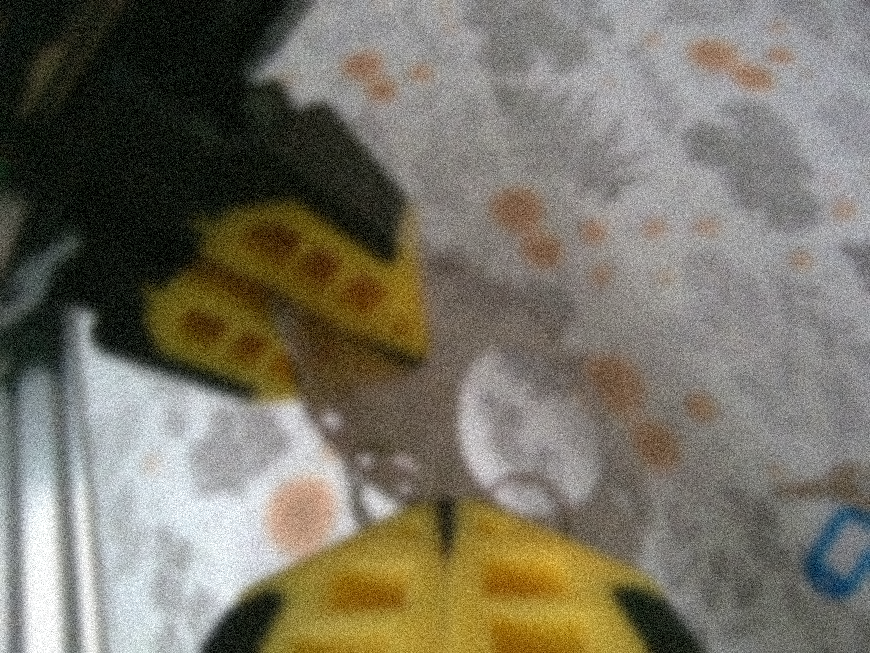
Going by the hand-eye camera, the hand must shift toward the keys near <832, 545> down.
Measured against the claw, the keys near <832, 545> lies right.
